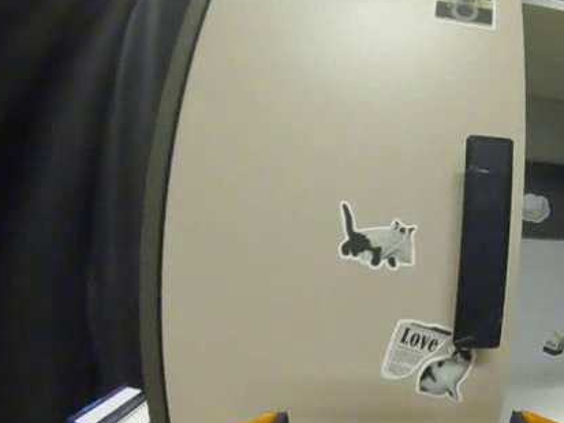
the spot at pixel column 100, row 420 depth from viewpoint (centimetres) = 42
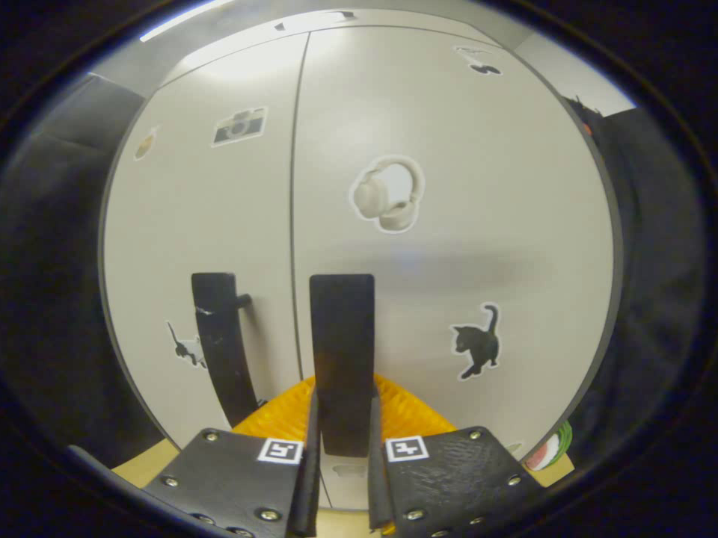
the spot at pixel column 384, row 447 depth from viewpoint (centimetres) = 6
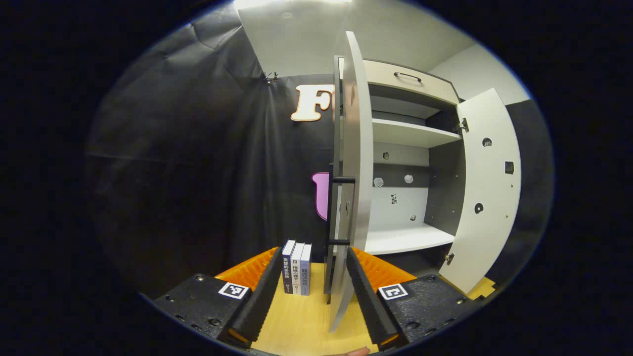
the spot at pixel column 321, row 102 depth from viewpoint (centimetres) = 80
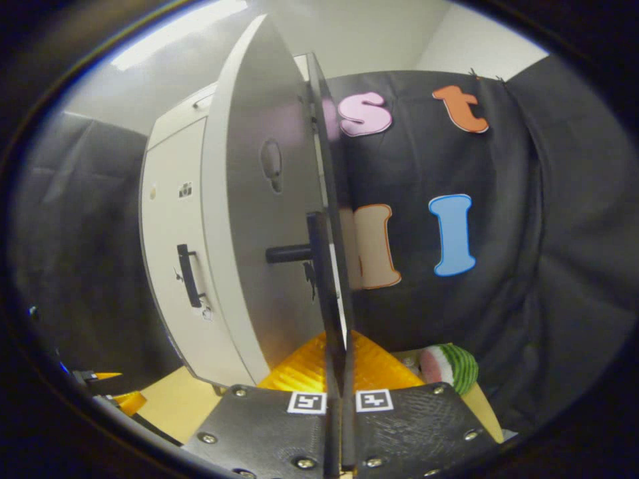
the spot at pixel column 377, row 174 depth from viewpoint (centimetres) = 64
